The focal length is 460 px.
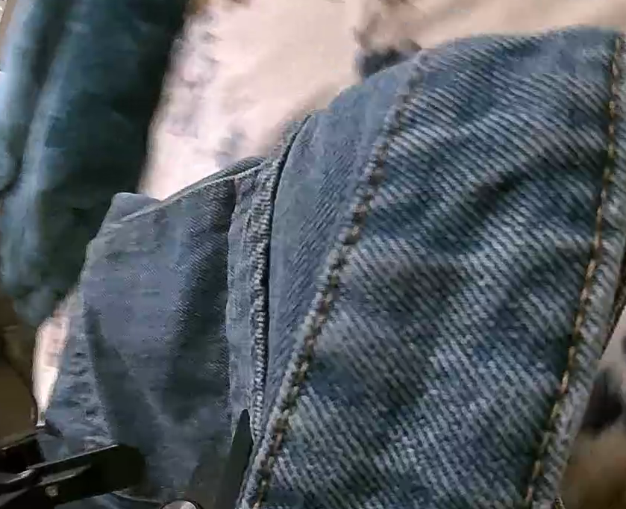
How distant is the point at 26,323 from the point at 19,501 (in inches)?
38.30

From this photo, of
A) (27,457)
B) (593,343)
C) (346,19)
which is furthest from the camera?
(346,19)

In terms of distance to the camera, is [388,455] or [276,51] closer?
[388,455]

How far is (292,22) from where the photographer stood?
29.1 centimetres

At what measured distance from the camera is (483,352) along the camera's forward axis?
0.176 feet

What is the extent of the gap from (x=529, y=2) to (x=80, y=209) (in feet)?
1.861

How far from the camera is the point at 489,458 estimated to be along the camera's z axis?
0.049 m

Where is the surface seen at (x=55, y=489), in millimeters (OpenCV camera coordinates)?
(-109, 95, 152)

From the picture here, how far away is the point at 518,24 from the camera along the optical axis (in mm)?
168

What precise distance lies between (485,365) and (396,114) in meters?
0.039

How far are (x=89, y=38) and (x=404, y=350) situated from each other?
2.249 ft

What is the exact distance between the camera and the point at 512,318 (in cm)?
5.3

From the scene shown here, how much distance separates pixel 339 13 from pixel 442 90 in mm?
226

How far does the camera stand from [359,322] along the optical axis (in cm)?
6.0

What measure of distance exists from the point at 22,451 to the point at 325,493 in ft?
0.671

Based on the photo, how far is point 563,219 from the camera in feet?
0.175

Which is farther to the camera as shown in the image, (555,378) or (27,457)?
(27,457)

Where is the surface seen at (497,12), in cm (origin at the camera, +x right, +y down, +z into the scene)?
(8.2, -11.2, 17.7)

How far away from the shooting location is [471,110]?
63 millimetres

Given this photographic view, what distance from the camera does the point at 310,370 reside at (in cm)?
6.0

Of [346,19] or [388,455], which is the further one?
[346,19]

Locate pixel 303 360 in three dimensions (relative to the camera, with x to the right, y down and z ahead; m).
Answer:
(-0.001, 0.014, 0.060)

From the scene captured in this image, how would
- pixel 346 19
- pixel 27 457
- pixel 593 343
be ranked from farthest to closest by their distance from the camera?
pixel 346 19, pixel 27 457, pixel 593 343
